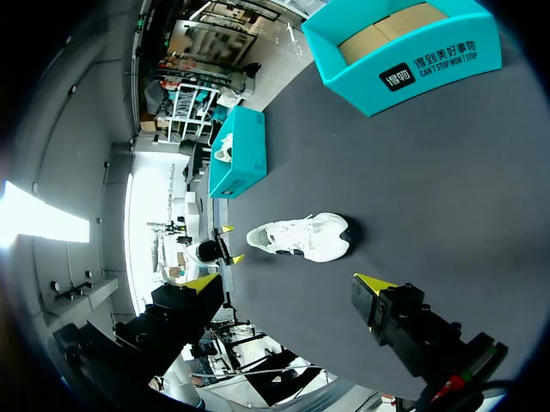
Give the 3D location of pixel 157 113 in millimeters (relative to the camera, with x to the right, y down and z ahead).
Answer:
(-2816, -2096, 2685)

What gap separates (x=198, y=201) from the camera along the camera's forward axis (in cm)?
204.7

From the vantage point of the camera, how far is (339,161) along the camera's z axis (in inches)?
15.29

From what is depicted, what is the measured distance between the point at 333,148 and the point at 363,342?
466 mm

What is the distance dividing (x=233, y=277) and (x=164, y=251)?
6.073ft

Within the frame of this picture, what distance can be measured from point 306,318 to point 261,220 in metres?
0.384

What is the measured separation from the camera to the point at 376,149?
0.313 meters

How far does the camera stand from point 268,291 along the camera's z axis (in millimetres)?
634

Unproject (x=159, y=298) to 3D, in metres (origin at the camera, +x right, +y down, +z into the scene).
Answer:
(-0.064, 0.043, 0.065)

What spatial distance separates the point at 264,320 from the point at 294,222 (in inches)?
21.49

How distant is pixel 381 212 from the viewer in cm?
30.8

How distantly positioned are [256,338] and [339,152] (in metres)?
2.089

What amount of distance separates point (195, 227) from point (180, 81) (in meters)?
2.631

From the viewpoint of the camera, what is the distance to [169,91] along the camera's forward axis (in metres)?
2.241

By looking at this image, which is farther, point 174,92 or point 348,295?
point 174,92

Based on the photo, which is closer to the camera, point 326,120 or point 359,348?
point 359,348

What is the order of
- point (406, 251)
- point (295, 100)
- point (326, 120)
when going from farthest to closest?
point (295, 100)
point (326, 120)
point (406, 251)

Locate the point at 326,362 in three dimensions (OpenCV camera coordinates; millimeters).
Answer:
(111, 440, 377)

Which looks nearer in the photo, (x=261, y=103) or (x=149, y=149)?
(x=261, y=103)

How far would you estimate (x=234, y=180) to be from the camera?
0.668 meters

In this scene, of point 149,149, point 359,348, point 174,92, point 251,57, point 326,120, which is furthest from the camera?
point 149,149

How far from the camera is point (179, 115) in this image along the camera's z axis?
10.056ft

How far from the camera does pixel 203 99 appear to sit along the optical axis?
2.864 meters
